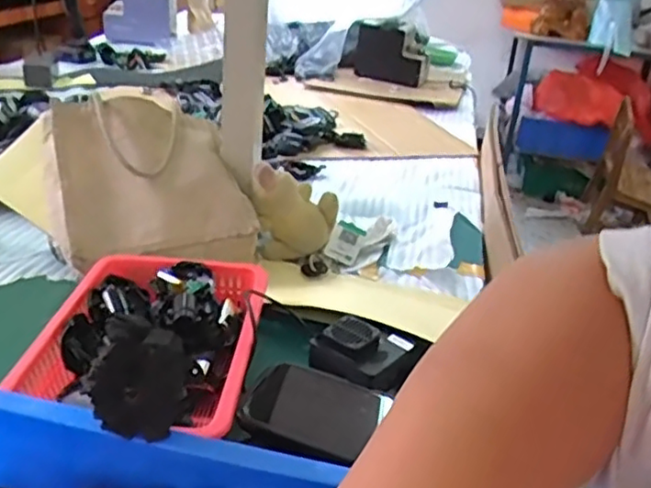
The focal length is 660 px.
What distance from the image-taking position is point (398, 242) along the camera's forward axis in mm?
880

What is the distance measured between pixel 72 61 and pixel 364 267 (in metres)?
1.155

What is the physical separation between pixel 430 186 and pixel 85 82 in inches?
32.79

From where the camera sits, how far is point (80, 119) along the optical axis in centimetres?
73.4

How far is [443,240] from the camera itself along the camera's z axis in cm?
85.8

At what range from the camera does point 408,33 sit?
1.751 metres

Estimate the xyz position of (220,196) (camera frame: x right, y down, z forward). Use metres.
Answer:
(-0.117, -0.053, 0.745)

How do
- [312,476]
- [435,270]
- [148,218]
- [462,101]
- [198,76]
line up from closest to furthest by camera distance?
[312,476], [148,218], [435,270], [198,76], [462,101]

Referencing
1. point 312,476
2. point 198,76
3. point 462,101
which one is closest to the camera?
point 312,476

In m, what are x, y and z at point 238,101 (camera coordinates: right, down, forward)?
(-0.100, -0.165, 0.770)

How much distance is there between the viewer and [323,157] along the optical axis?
116.8 cm

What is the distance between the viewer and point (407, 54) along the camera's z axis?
1750mm

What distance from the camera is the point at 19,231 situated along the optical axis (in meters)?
0.836

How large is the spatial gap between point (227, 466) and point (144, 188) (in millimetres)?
390

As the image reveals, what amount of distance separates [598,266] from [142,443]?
0.970 ft

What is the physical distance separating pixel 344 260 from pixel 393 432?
587 mm

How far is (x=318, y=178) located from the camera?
3.547 ft

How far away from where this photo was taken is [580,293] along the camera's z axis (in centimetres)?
26.8

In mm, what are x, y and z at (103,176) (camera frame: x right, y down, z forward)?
(-237, -72, 719)

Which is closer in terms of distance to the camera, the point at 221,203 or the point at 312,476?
the point at 312,476

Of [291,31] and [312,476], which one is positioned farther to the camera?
[291,31]

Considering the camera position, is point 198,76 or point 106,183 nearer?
point 106,183

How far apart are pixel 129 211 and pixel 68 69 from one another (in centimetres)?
101.2
